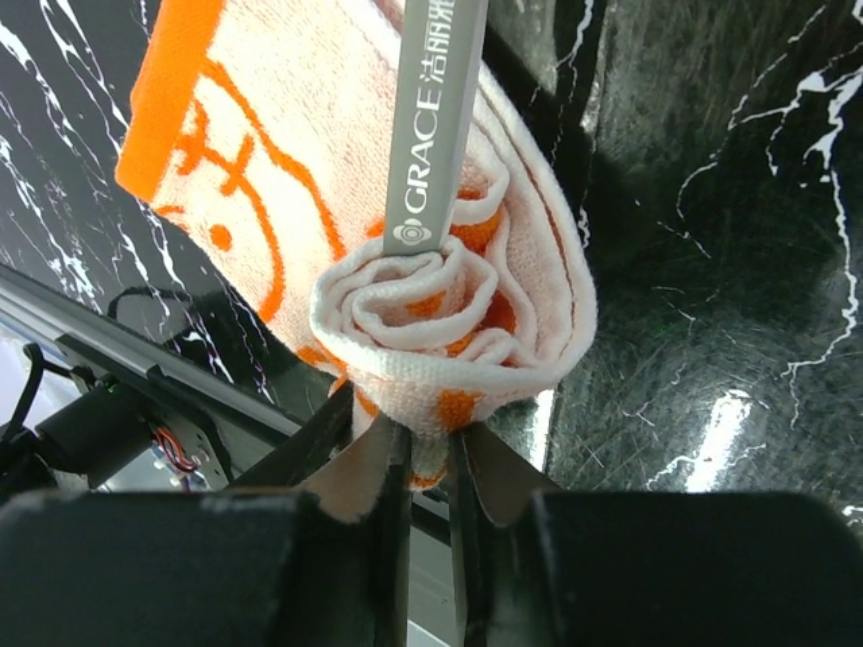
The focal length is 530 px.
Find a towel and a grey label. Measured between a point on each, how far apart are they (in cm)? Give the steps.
Towel: at (256, 144), depth ≈ 15.6 cm
Grey label: at (445, 30), depth ≈ 8.8 cm
Gap in the image plane ≈ 5.5 cm
Depth gap = 15.6 − 8.8 = 6.8 cm
Straight-line distance = √(gap in the image plane² + depth gap²) = √(5.5² + 6.8²) = 8.7 cm
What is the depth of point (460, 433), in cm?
10.9
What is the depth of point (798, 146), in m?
0.10
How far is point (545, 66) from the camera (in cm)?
11.6
